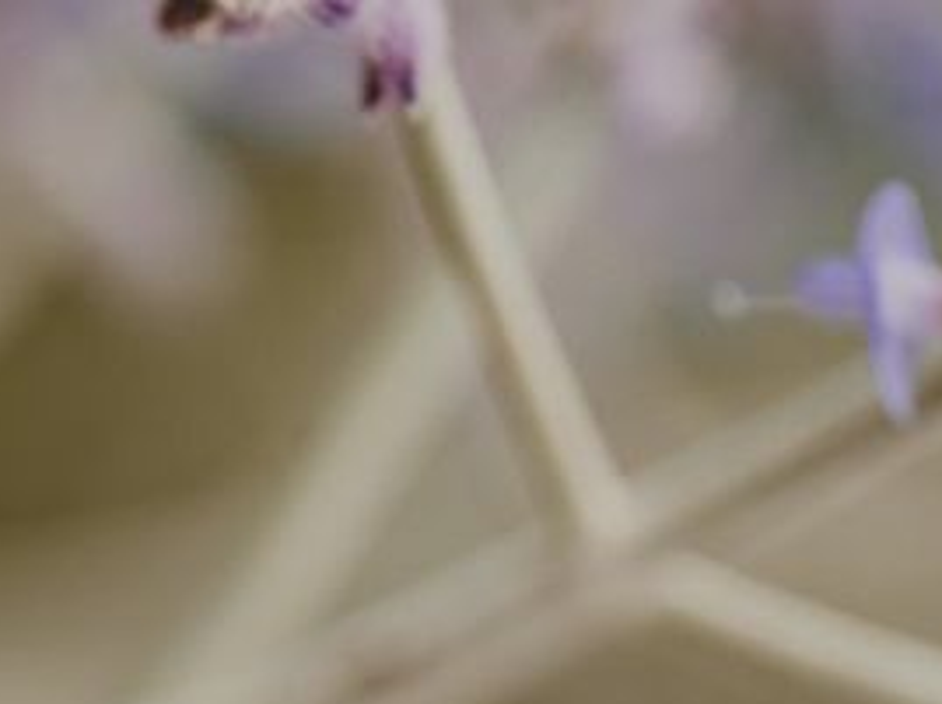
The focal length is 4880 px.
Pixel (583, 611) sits 29.1 centimeters from the camera.
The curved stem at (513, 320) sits 27.0 centimeters from the camera.
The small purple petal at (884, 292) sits 24.8 centimeters from the camera.
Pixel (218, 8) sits 24.0 centimeters from the camera.
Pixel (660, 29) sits 30.2 centimeters from the camera.
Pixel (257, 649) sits 33.0 centimeters from the camera.
